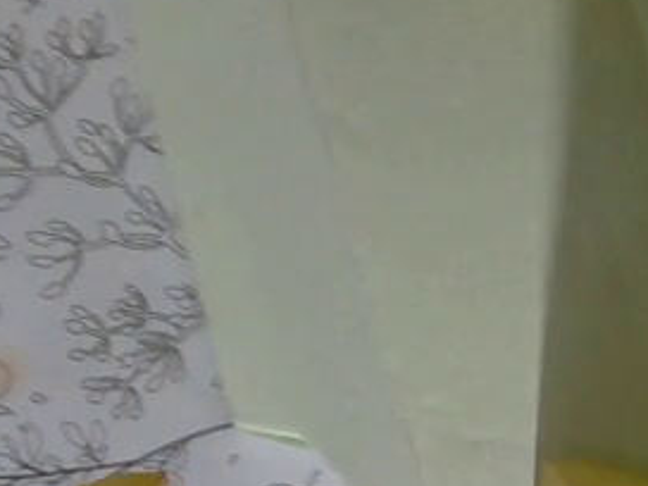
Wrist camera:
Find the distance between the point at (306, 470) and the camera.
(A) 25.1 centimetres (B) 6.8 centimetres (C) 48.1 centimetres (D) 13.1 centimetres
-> A
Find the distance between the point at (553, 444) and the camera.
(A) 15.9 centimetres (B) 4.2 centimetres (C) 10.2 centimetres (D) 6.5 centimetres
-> C
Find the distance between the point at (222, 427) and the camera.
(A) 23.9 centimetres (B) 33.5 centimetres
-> A
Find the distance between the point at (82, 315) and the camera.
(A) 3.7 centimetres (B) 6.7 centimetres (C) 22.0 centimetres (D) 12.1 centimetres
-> C
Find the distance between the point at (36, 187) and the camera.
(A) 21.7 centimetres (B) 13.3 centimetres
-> A
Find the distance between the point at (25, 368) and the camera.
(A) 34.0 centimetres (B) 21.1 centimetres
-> B
